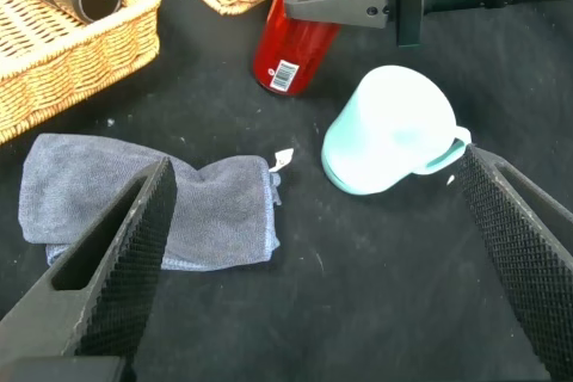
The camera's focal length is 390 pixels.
<question>If air were blown at the mug from the photo's middle outward, which way would the mug be pushed, right or left?</question>
<answer>right</answer>
<question>With 12 o'clock as straight ahead, which is closer to the direction of the mug for a viewer in front of the camera looking back at it: 9 o'clock or 3 o'clock?</question>
<answer>9 o'clock</answer>
